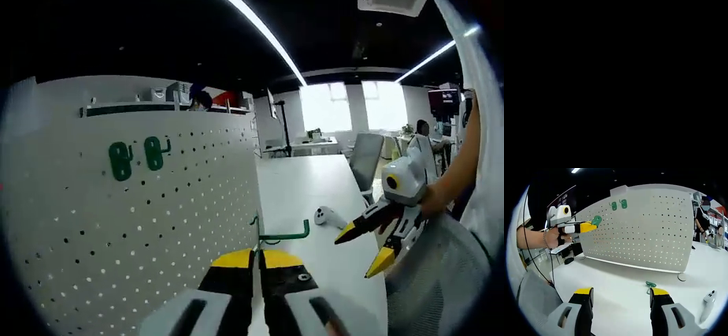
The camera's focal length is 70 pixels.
### At what distance from the camera does the table located at column 616, row 280 appear? Reply in plain English.
Around 12.3 in.

### Is it more than 15 in from the camera to the board located at column 651, row 234? Answer yes or no.
No

### please estimate depth for pixel column 574, row 252
Reply in plain English.
Approximately 35.1 in.

### Report the depth value at pixel column 657, row 285. Reply in plain English.
About 9.7 in.

### Along the viewing direction, how far away is pixel column 667, row 268? Reply in plain English.
Close to 11.6 in.

